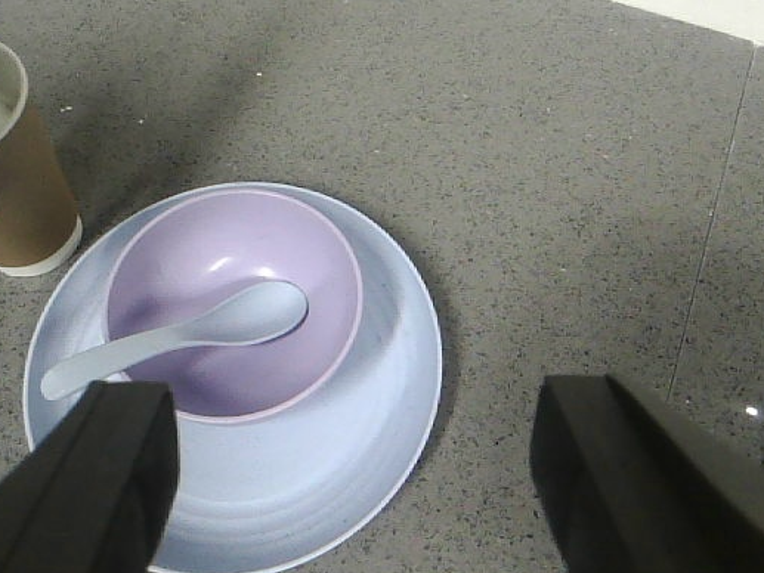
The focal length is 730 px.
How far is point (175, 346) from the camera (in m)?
0.36
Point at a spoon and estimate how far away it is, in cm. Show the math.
Pixel: (271, 309)
Edges: (41, 385), (305, 297)
Span in the image = √((305 − 41)² + (385 − 297)²) = 278 px
Real span ≈ 14.8 cm
Depth = focal length × real span / span in the image = 730 × 14.8 / 278 = 38.9 cm
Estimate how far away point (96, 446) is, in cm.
9.7
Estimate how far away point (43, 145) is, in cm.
39.0
